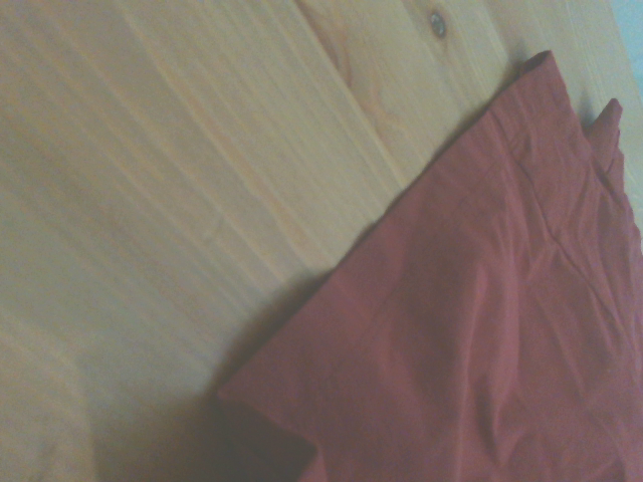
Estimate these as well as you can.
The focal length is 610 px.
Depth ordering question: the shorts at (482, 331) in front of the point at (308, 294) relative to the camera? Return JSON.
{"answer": false}

